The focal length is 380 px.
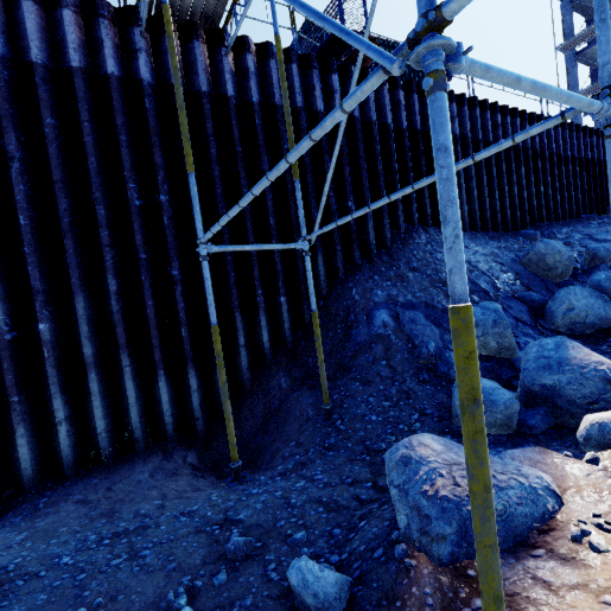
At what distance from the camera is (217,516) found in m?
4.08

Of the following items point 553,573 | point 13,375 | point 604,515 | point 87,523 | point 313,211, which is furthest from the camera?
point 313,211

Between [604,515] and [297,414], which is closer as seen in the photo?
[604,515]

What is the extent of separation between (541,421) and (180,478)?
5.06 meters

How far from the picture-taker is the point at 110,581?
10.7ft

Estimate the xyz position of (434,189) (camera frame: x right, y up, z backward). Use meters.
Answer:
(3.54, 3.12, -10.24)

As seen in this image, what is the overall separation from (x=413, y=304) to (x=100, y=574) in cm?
645

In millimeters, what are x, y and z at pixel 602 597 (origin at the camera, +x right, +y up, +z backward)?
(1577, -1550, -1804)

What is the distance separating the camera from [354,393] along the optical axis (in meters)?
6.12

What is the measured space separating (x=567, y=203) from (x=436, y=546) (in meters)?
15.2

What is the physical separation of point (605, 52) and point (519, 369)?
471 centimetres

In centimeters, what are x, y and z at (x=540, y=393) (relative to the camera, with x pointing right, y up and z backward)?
(289, -108, -438)

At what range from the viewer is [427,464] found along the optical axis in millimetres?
2638

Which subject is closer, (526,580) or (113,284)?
(526,580)

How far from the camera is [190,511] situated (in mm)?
4302

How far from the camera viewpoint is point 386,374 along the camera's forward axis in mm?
6327

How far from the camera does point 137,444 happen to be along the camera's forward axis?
6530 mm

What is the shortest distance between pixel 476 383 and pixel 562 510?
77.7 inches

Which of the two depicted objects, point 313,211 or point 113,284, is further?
point 313,211

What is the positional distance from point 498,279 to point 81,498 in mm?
8803

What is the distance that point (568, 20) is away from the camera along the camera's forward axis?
29.9 meters

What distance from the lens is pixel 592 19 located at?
31754mm

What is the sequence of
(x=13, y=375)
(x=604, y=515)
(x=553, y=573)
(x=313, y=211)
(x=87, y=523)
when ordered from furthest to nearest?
(x=313, y=211) > (x=13, y=375) > (x=87, y=523) > (x=604, y=515) > (x=553, y=573)
